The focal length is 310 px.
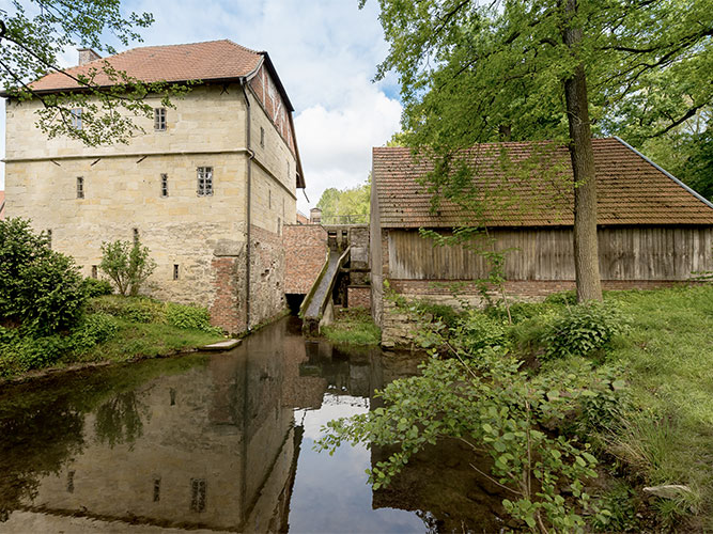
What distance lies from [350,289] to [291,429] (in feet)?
31.1

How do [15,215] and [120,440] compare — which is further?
[15,215]

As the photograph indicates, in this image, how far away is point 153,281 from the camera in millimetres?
11036

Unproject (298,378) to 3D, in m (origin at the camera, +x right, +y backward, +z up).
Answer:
(-1.51, -7.76, -2.86)

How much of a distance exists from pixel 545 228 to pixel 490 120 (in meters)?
4.34

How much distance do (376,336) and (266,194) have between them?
786 cm

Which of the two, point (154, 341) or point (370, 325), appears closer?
point (154, 341)

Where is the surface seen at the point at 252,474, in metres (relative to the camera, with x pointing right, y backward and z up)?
(-1.47, -4.19, -2.90)

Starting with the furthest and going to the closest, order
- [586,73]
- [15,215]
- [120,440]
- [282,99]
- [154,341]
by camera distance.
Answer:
[282,99]
[15,215]
[154,341]
[586,73]
[120,440]

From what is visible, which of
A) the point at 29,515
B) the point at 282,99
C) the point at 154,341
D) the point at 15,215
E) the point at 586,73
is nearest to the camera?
the point at 29,515

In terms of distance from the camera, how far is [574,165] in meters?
7.11

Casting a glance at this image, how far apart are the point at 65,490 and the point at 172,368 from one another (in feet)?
14.1

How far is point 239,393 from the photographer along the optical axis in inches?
258

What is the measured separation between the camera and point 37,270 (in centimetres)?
697

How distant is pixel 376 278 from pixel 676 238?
30.4ft

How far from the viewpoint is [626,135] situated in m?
15.7

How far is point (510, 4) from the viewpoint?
6.66 m

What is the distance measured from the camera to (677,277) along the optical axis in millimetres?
9952

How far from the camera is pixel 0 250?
6.78 m

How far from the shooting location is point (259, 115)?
1232cm

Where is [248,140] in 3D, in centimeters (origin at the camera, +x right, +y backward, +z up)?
(-405, -1111, 469)

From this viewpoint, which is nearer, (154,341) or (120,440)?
(120,440)

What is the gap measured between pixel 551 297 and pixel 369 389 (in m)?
6.68
